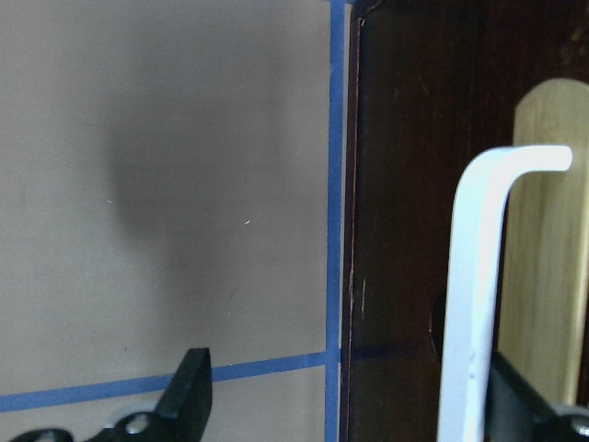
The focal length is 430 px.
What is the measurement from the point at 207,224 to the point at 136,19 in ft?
0.397

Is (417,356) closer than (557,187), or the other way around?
(557,187)

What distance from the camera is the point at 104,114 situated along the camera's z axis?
0.236m

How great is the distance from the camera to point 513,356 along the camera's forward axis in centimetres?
14.7

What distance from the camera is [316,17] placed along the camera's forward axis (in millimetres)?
268

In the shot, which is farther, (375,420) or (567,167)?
(375,420)

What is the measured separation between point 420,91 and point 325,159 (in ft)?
0.281

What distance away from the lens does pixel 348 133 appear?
0.913ft

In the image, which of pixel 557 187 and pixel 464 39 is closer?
pixel 557 187

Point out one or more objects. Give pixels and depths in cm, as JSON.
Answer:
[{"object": "pale wood strip", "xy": [548, 258], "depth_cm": 13.4}, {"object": "white bent handle", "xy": [474, 295], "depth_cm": 12.7}]

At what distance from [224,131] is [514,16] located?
0.531 ft

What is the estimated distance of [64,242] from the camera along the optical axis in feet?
0.780

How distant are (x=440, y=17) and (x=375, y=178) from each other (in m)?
0.090

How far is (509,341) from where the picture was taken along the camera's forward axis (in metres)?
0.148

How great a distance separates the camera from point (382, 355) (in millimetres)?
250

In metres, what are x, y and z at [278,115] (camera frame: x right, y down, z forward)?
(-0.012, -0.067, 0.267)

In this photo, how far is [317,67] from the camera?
272mm

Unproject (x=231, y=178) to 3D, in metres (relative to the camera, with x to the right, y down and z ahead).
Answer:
(-0.040, -0.027, 0.263)
